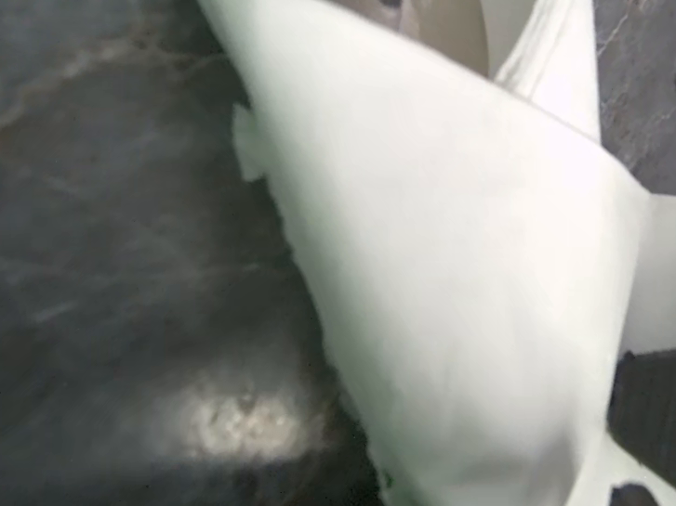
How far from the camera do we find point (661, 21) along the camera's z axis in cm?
12.8

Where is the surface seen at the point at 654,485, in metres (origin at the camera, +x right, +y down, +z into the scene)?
(0.063, 0.043, 0.119)

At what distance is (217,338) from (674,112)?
11.4cm

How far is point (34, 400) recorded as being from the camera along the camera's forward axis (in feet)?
0.259

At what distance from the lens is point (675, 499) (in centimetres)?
11.9

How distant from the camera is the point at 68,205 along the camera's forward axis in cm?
7.7

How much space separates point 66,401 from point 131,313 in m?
0.010

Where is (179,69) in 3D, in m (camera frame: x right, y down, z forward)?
(-0.018, -0.021, 0.080)

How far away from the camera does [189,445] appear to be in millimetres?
88

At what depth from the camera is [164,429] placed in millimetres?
86

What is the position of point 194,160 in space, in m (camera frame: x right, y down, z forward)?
(-0.016, -0.011, 0.082)

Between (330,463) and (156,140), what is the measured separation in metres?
0.050

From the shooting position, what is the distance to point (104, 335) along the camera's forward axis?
81mm

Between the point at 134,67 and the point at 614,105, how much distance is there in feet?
0.306

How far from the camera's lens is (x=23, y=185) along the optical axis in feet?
0.244

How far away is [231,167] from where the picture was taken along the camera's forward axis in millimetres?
85

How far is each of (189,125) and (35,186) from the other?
1.7 cm

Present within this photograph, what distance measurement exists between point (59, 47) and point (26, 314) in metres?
0.027
